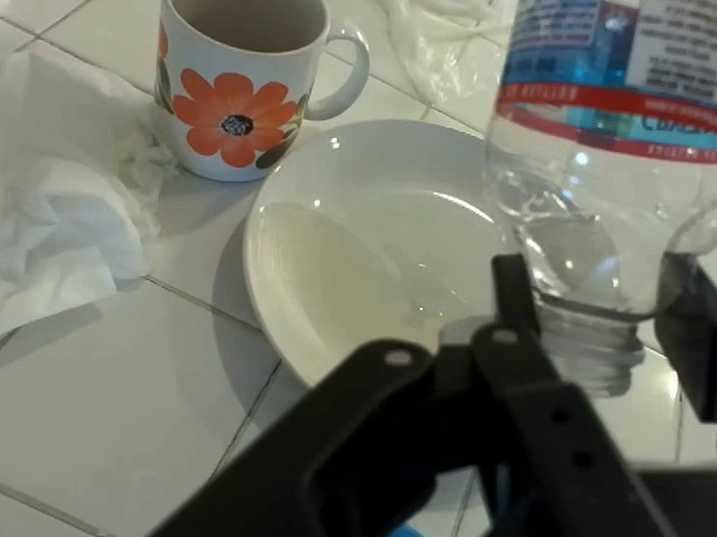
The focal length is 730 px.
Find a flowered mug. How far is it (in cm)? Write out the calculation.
Position in the image: (243, 32)
Edge pixels: (158, 62), (368, 76)
Apparent size = √((368 − 158)² + (76 − 62)²) = 210 px
Real size ≈ 11.9 cm
Distance from the camera = focal length × real size ÷ apparent size = 730 × 11.9 ÷ 210 = 41.4 cm
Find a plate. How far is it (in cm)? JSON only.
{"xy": [371, 233], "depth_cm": 42.9}
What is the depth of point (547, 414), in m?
0.097
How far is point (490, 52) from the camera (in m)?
0.590
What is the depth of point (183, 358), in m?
0.344
